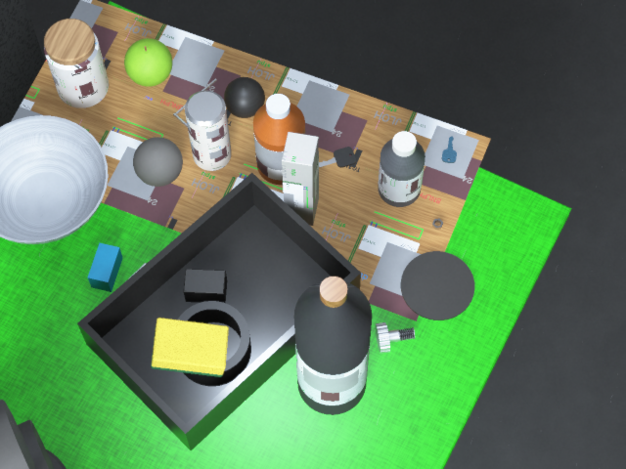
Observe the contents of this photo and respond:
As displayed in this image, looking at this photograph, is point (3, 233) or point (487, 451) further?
point (487, 451)

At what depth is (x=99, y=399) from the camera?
5.907 feet

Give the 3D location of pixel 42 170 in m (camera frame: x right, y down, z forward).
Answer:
(-0.369, -0.087, 1.931)

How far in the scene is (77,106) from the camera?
1968 mm

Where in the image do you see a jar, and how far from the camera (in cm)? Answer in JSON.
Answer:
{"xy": [75, 63], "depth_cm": 187.0}

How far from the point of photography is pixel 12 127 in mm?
1900

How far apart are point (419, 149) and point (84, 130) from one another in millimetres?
447

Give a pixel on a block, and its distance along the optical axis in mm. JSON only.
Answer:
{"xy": [105, 267], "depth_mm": 1839}

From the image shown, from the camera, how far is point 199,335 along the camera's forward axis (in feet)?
5.726

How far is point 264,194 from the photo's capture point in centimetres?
184.3

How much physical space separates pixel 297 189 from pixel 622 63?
1.242 m

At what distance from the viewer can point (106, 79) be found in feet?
6.437

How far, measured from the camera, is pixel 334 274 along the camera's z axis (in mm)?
1848

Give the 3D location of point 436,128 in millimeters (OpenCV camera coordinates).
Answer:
(171, -147, 1960)

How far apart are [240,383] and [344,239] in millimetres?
272

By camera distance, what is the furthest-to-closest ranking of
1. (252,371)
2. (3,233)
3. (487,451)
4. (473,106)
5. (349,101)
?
1. (473,106)
2. (487,451)
3. (349,101)
4. (3,233)
5. (252,371)

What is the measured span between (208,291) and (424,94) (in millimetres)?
1108

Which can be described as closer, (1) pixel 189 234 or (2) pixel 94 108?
(1) pixel 189 234

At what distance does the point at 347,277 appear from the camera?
178.6 cm
